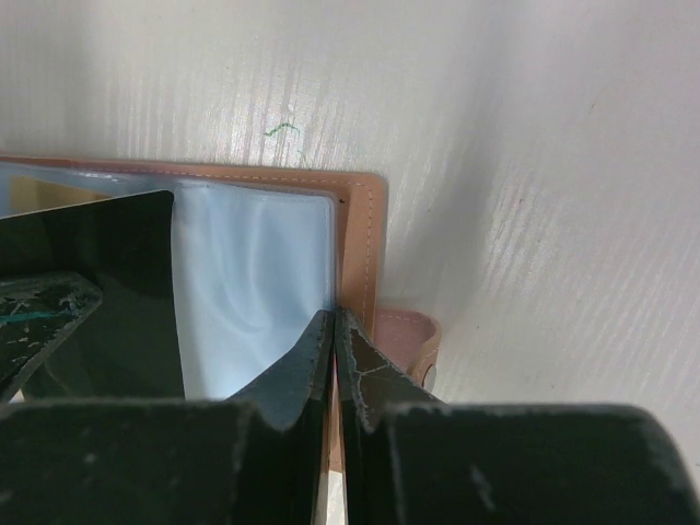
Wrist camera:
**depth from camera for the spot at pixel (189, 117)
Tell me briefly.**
I'd estimate 0.14 metres.

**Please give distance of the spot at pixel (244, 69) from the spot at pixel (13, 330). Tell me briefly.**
0.10 metres or so.

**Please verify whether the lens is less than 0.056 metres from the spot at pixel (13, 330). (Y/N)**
N.

